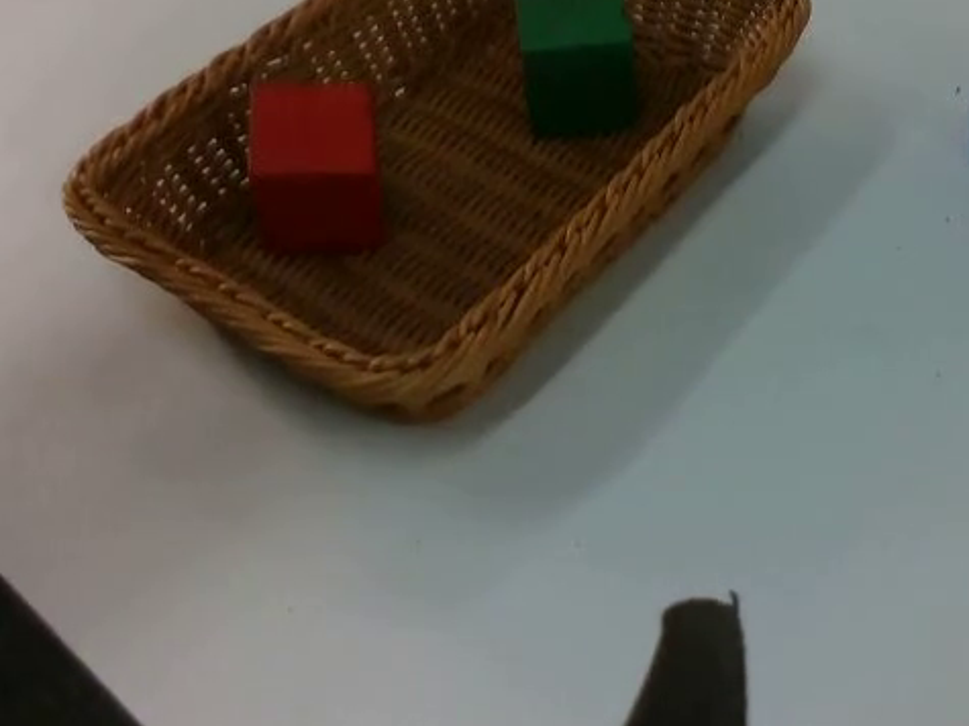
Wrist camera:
- Would pulling the red cube near [315, 174] toward the green cube near [574, 25] mean dragging it to the left in the image?
- No.
- If the photo were rotated 90 degrees clockwise, would the green cube near [574, 25] appear above or below the red cube near [315, 174]?
- Below.
- If the photo is trimmed a little at a time from the bottom, which of the red cube near [315, 174] or the green cube near [574, 25] gets cut off first?
- The red cube.
